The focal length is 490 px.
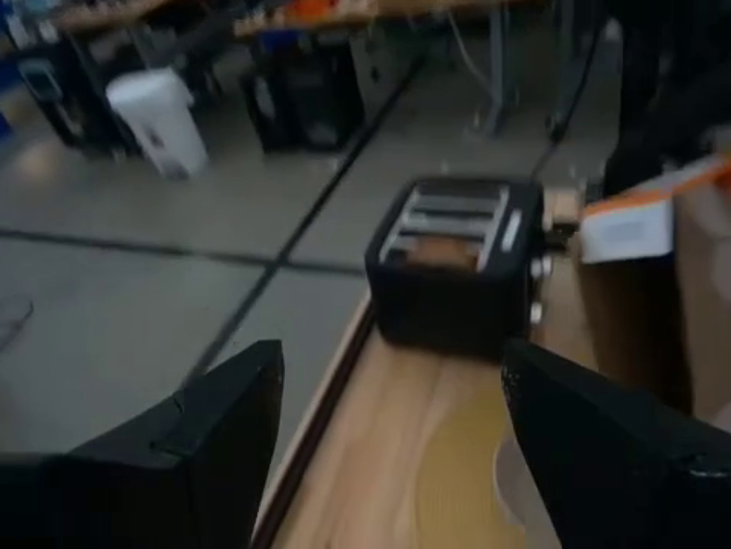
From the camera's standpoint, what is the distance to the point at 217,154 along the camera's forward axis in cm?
364.6

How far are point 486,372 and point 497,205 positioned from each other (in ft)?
0.803

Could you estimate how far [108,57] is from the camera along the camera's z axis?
12.071 feet

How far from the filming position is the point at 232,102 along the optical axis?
4.410 meters

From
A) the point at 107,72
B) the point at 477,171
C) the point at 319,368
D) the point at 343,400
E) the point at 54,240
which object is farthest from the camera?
the point at 107,72

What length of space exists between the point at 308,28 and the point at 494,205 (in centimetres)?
293.2

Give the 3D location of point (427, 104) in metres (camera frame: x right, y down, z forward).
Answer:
(0.444, -1.231, 3.591)

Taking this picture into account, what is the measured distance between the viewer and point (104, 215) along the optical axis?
3.235m

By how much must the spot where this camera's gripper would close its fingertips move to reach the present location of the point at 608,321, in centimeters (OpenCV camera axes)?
(15.6, 1.2, 22.5)

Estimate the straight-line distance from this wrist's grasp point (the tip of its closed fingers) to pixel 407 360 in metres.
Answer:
0.653

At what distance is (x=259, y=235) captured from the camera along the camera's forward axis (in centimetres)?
271.2

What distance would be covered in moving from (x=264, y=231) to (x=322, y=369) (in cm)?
111.6

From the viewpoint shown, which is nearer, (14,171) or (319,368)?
(319,368)

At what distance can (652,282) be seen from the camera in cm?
32.6

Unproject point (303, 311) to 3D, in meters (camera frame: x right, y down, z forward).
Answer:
(-0.272, 0.164, 2.163)

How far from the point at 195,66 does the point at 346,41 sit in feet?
4.629

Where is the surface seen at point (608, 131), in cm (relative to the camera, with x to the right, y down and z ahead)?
(137.0, -80.4, 279.7)

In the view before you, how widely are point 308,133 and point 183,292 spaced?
1470 mm

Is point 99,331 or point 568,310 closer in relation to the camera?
point 568,310

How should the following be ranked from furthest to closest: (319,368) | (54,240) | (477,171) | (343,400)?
(54,240)
(477,171)
(319,368)
(343,400)

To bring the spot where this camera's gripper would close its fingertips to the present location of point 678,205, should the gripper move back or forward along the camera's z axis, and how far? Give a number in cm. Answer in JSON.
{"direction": "forward", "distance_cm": 18.1}

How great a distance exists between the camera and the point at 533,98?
3320 mm

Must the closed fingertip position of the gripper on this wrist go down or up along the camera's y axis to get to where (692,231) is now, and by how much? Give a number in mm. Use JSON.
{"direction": "up", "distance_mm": 46}

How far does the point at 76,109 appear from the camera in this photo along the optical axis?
3714mm

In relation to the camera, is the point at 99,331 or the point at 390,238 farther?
the point at 99,331

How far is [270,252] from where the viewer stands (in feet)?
8.395

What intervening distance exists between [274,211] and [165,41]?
1983mm
